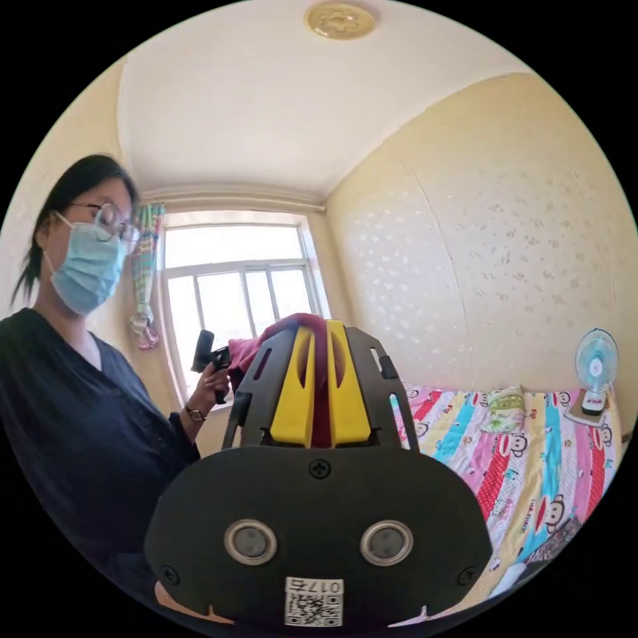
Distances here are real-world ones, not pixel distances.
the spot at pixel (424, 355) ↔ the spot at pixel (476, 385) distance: 0.54 metres.
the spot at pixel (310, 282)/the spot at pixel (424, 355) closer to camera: The spot at pixel (424, 355).
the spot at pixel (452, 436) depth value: 0.83 metres.
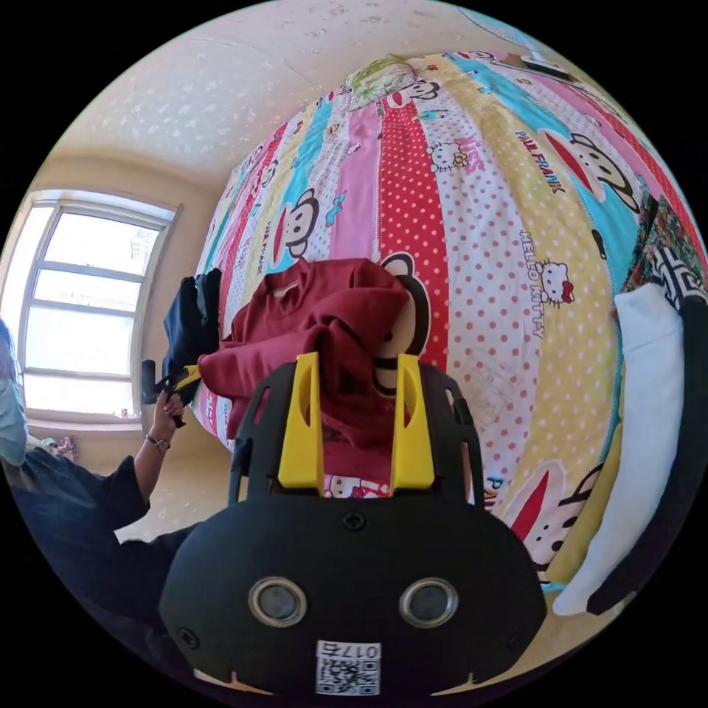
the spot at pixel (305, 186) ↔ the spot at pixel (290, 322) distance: 0.39 metres.
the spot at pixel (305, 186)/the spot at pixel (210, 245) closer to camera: The spot at pixel (305, 186).
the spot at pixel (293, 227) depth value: 0.43 metres.
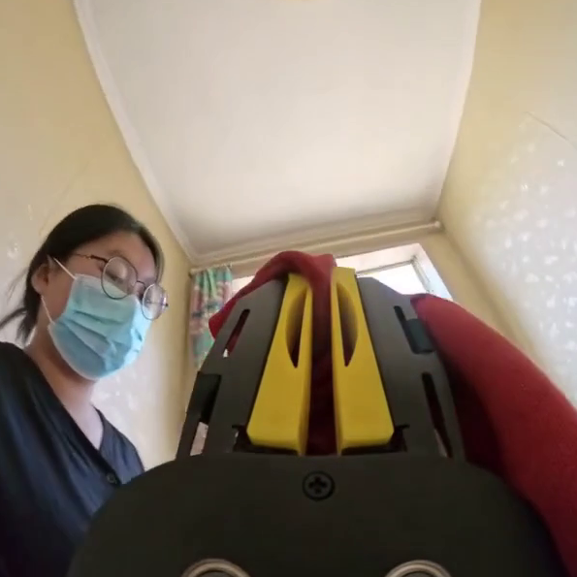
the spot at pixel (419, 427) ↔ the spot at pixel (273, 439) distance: 0.04 metres.
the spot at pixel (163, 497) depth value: 0.04 metres.
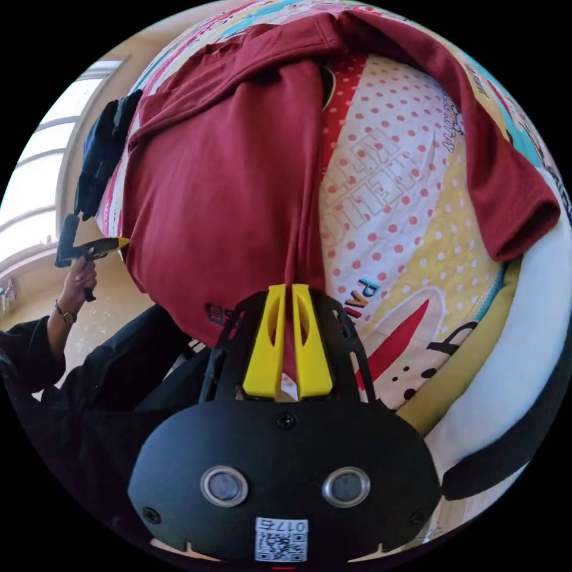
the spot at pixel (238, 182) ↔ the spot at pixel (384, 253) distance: 0.16 metres.
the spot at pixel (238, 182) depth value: 0.15 metres.
